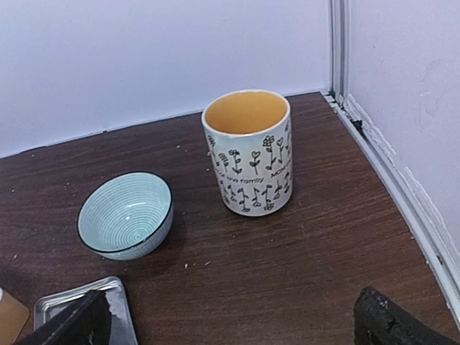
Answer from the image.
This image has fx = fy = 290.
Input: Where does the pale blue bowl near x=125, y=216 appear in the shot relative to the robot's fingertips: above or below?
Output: above
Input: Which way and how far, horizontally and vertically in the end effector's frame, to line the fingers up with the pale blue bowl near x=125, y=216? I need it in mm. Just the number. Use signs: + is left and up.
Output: [125, -117]
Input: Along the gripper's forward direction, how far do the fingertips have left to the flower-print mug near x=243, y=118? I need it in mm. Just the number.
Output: 253
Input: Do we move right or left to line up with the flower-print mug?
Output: right
